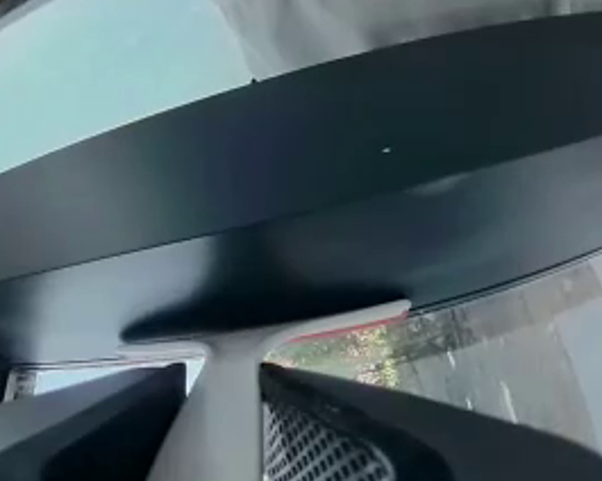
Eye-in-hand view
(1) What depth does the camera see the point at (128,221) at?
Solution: 10.9 centimeters.
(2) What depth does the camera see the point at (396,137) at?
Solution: 11.2 centimeters.
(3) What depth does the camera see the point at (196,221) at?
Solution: 10.5 centimeters.
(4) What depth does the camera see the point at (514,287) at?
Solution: 20.4 centimeters.
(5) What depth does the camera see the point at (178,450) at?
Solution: 9.2 centimeters.
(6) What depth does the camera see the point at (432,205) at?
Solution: 11.0 centimeters.
